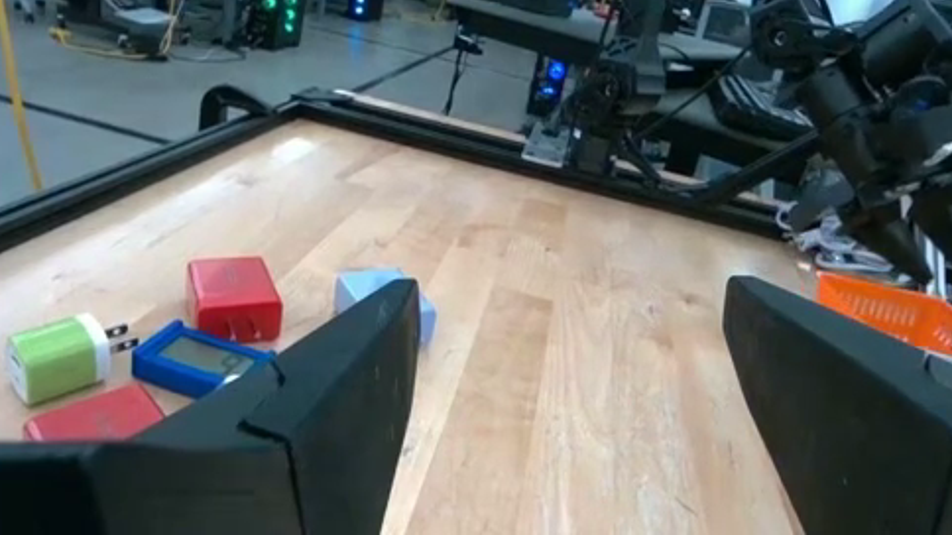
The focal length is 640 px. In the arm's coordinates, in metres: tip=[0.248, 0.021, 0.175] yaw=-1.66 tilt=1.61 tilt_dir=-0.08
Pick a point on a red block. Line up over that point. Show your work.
Red block: pixel (233, 296)
Where the gripper would land: below the image
Error right in the image ≈ -0.143 m
Error up in the image ≈ 0.230 m
Image right, in the arm's axes = (cos(yaw), sin(yaw)) = (cos(-1.66), sin(-1.66)) = (-0.089, -0.996)
Image up, in the arm's axes = (-sin(yaw), cos(yaw)) = (0.996, -0.089)
Move = error right × image right + error up × image up = -0.143 × (-0.089, -0.996) + 0.230 × (0.996, -0.089) = (0.242, 0.122) m
Target = tip + move = (0.248, 0.021) + (0.242, 0.122) = (0.490, 0.143) m
Distance to move = √(0.242² + 0.122²) = 0.271 m
Lined up already (within 0.02 m)? 0.271 ≥ 0.02, so no
